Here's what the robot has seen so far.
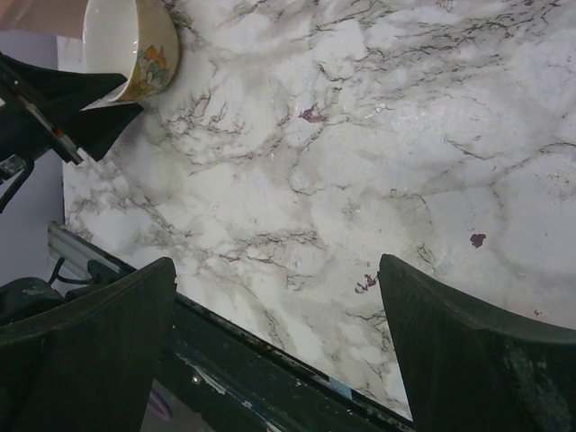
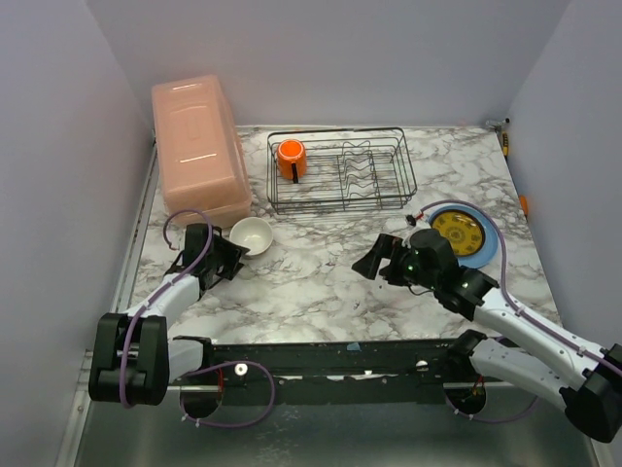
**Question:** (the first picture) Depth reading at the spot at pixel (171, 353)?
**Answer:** roughly 44.0 centimeters

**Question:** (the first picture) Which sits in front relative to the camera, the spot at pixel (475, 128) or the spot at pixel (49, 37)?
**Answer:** the spot at pixel (475, 128)

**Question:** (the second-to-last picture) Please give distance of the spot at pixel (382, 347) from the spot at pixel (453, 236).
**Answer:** roughly 9.8 centimeters

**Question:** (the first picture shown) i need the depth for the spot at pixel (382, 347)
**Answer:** roughly 25.8 centimeters

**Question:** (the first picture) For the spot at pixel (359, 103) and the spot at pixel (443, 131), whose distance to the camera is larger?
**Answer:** the spot at pixel (359, 103)

